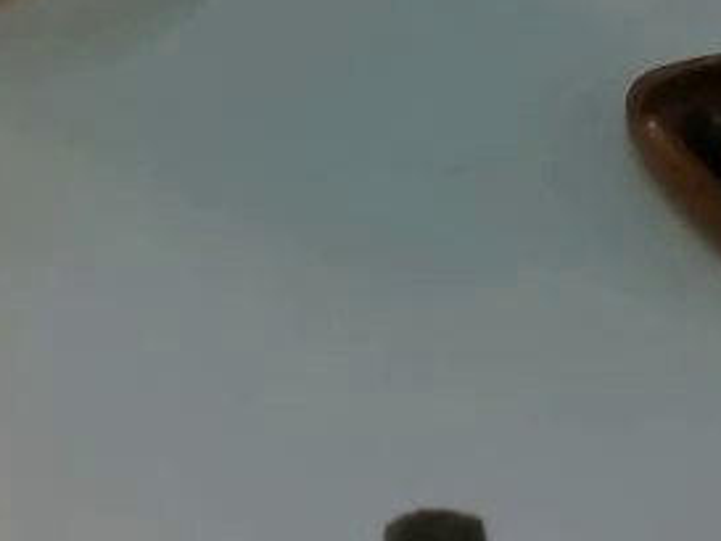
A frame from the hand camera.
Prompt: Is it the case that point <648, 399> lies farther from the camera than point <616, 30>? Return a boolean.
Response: false

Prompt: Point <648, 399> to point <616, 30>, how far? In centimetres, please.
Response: 15.0 cm

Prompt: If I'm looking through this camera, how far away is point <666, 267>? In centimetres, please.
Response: 48.4 cm

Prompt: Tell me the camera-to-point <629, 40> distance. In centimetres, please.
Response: 54.3 cm

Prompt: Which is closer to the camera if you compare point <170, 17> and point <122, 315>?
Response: point <122, 315>

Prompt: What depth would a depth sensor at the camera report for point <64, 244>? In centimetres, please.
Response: 50.2 cm

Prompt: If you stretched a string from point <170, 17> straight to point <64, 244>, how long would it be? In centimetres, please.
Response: 10.4 cm

